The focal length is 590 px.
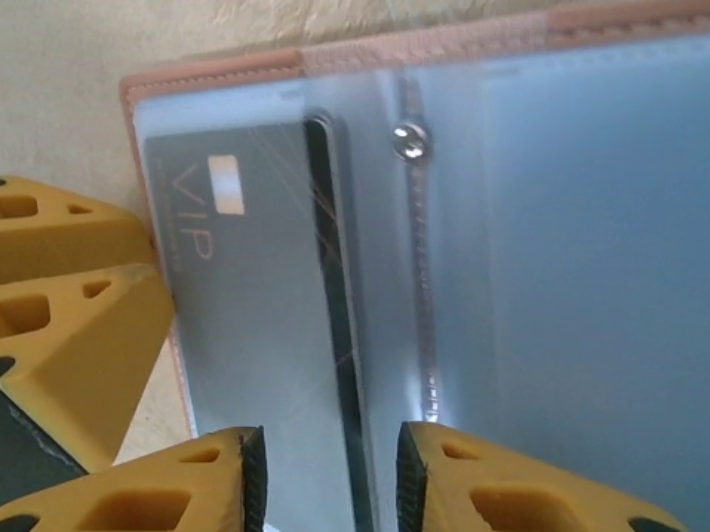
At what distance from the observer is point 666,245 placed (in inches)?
2.93

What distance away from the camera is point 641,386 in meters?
0.083

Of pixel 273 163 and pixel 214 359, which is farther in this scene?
pixel 214 359

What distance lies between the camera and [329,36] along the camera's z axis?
0.098 meters

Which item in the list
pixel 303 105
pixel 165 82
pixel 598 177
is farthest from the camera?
pixel 165 82

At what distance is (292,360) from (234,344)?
1.8cm

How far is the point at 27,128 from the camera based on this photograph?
17.2cm

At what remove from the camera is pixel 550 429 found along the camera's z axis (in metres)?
0.095

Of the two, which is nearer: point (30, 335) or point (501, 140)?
point (501, 140)

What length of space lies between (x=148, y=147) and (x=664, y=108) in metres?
0.102

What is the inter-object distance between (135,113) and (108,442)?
0.241 ft

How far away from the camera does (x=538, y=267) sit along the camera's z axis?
0.279 feet

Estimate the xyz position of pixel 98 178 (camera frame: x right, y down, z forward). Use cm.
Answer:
(-7.1, -2.4, 15.7)

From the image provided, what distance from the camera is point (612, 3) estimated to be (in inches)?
2.84

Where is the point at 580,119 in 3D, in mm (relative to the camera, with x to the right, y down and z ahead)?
(29, -19, 75)

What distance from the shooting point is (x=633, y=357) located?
0.269 feet

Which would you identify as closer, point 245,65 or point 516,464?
point 516,464

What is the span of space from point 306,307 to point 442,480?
48mm

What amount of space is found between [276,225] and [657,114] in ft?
0.215

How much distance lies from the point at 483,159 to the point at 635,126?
20 mm

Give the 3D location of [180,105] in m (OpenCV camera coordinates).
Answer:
(-0.037, -0.034, 0.120)

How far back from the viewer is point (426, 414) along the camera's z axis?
108mm

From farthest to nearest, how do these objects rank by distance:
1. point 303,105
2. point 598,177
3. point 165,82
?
point 165,82 → point 303,105 → point 598,177
